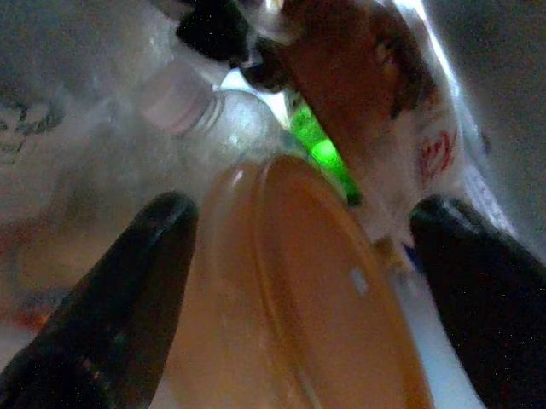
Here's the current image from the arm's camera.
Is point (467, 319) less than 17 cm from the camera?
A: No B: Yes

B

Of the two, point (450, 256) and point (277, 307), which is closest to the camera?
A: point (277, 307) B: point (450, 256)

B

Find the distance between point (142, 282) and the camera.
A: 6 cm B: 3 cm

A

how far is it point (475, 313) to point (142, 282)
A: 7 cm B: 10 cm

A

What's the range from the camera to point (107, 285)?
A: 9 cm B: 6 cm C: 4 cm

B

